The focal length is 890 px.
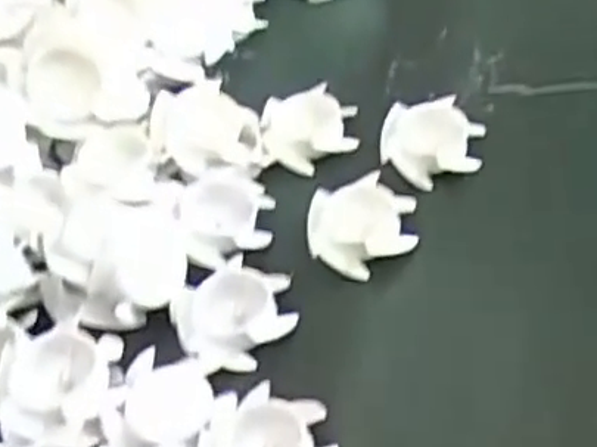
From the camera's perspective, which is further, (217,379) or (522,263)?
(522,263)

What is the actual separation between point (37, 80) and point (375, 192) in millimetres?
137

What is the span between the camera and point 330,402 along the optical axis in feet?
0.973

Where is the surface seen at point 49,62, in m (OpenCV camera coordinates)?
(-0.095, -0.062, 0.357)

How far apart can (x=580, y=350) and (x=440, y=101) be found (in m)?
0.115

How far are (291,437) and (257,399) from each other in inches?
0.65

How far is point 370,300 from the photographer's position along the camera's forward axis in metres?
0.327

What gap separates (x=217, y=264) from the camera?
335mm

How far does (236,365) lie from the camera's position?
311 mm

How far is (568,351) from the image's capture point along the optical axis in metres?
0.324

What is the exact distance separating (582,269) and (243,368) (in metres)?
0.143

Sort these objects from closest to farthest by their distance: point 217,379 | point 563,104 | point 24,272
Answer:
point 217,379 < point 24,272 < point 563,104

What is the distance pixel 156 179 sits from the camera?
1.178 ft

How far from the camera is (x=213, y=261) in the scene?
1.099ft

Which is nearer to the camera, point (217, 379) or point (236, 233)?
point (217, 379)

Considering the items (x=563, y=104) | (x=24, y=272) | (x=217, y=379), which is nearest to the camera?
(x=217, y=379)

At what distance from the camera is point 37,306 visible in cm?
33.3

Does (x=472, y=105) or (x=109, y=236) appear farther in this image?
(x=472, y=105)

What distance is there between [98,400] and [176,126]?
116 millimetres

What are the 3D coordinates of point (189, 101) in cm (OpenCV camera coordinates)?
(-4.3, -4.9, 36.5)

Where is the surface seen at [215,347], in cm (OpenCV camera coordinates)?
(-2.8, 4.3, 31.2)

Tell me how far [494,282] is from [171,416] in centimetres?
13.5

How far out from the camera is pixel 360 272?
0.327 meters
